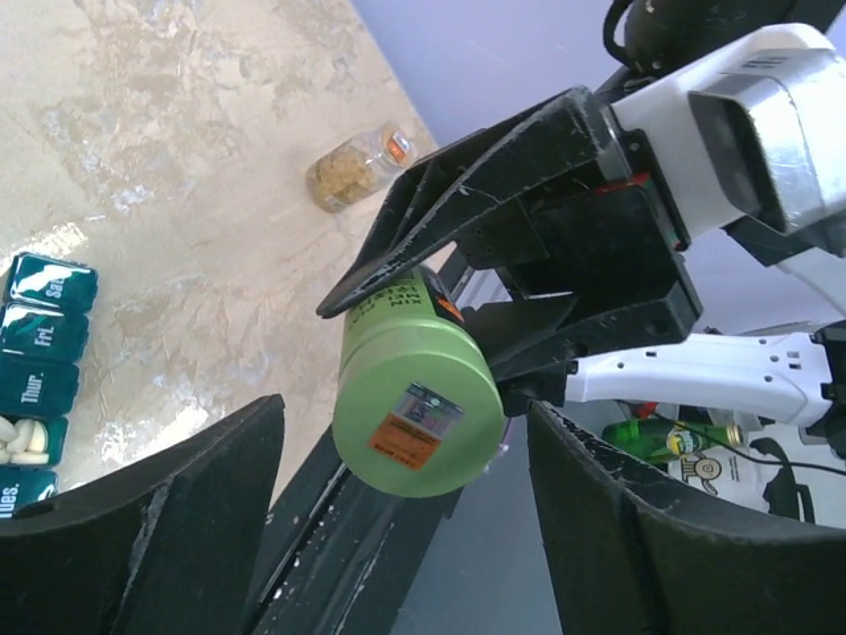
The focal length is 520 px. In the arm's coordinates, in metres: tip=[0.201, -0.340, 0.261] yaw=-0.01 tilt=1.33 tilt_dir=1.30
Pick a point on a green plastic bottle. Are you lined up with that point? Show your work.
Green plastic bottle: at (418, 422)
Spot straight below the gripper: (403, 406)
Offset right in the picture: about 0.004 m
Offset up in the picture: about -0.004 m
Picture right, in the arm's axes = (cos(yaw), sin(yaw)) = (cos(-0.01), sin(-0.01)) = (1.000, -0.010)
Picture up, in the arm's axes = (-sin(yaw), cos(yaw)) = (0.010, 1.000)
Move = offset right * picture right + offset up * picture up = 0.004 * (1.000, -0.010) + (-0.004) * (0.010, 1.000) = (0.004, -0.004) m
Goal = tip + move = (0.201, -0.340) + (0.004, -0.004) = (0.205, -0.344) m
Distance to move = sqrt(0.004^2 + (-0.004)^2) = 0.006 m
Lined up (within 0.02 m)? 0.006 < 0.02, so yes
